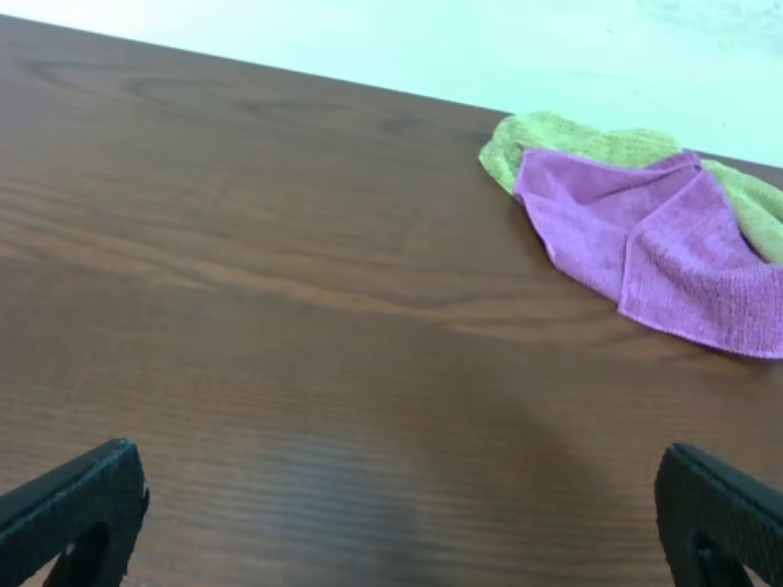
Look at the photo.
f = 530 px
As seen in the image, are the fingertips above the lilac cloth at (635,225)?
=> no
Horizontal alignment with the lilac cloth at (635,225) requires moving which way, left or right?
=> right
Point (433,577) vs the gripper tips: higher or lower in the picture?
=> lower
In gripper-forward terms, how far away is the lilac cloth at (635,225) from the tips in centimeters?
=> 31.6 cm
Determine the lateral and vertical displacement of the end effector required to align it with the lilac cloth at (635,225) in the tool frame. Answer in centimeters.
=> 18.2 cm to the right / 5.0 cm down
